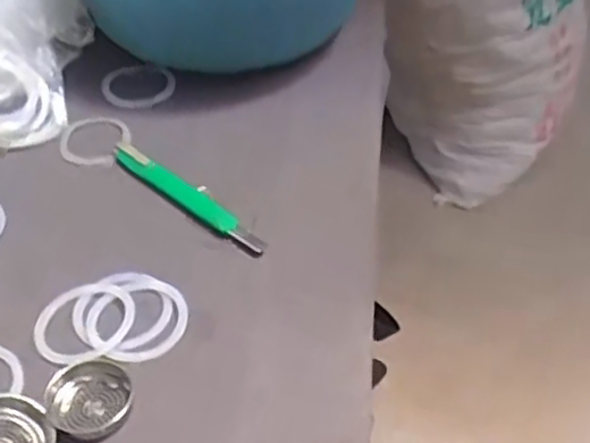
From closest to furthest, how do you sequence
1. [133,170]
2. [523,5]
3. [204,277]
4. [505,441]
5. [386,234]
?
[204,277] → [133,170] → [505,441] → [523,5] → [386,234]

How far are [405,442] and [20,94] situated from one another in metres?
0.800

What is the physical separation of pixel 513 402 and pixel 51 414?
3.244ft

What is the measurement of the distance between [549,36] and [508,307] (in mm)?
552

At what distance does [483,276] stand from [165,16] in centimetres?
112.4

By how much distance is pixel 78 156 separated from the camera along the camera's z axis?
56.2 centimetres

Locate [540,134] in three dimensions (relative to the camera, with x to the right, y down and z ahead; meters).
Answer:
(0.516, -0.183, 1.518)

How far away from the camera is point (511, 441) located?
3.824 ft

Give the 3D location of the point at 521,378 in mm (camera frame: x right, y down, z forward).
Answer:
(406, 281, 1278)

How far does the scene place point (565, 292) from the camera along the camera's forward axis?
160.9 centimetres

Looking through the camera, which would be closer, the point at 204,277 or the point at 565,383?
the point at 204,277

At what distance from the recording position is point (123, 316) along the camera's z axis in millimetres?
446

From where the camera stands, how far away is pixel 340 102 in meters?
0.584

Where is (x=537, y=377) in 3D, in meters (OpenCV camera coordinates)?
(0.436, 0.281, 1.281)

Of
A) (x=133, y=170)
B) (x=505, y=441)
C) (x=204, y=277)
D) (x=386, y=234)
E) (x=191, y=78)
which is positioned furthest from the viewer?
(x=386, y=234)

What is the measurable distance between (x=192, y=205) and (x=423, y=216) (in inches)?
42.43

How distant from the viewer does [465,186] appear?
1.546m

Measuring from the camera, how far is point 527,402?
48.47 inches

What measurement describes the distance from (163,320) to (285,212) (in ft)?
0.364

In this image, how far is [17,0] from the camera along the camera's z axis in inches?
22.90

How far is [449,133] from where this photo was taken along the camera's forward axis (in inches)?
60.07

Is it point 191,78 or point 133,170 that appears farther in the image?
point 191,78
